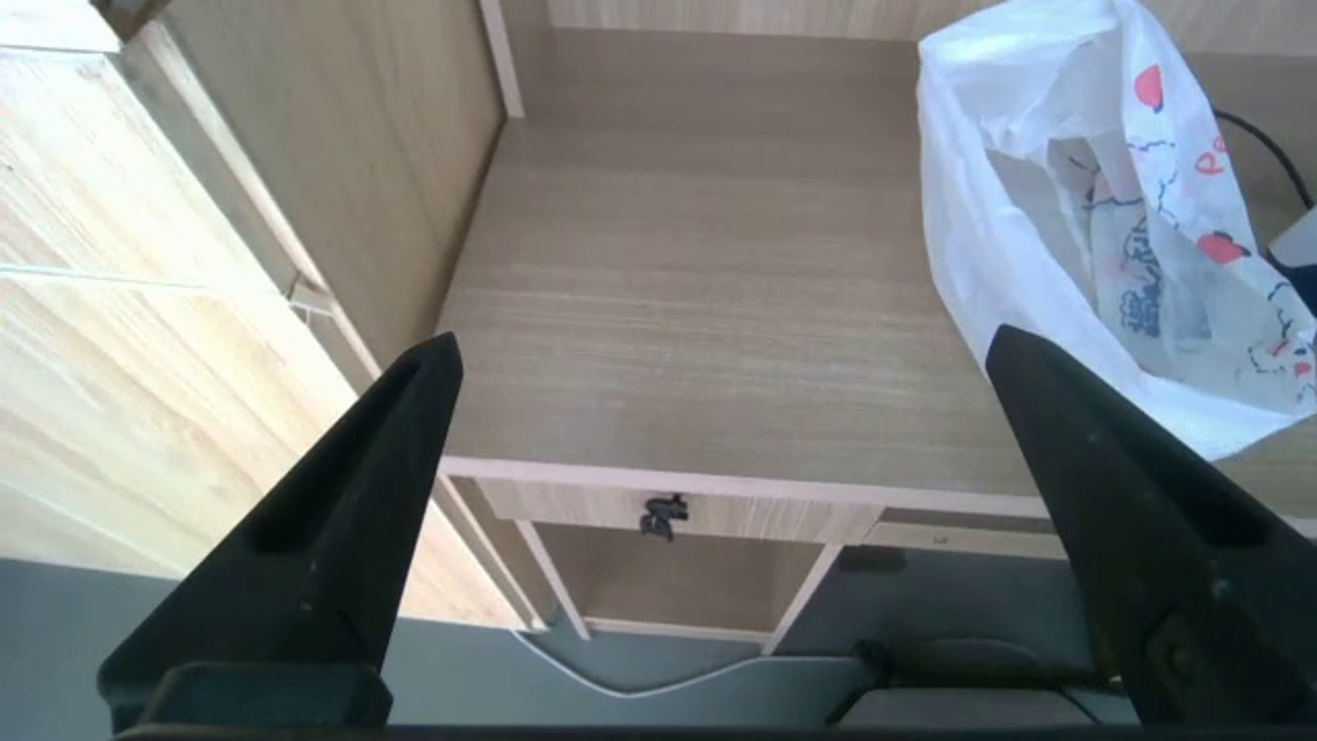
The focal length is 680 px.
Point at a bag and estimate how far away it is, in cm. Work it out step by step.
Pixel: (1114, 227)
Opposite edges: (946, 312), (1234, 169)
Size in pixels = sqrt((1234 - 946)^2 + (312 - 169)^2) = 322 px
Actual size ≈ 22.5 cm
Depth = focal length * actual size / size in pixels = 680 * 22.5 / 322 = 47.5 cm
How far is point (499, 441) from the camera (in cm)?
42.1
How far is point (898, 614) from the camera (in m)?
1.071
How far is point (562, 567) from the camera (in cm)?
76.6
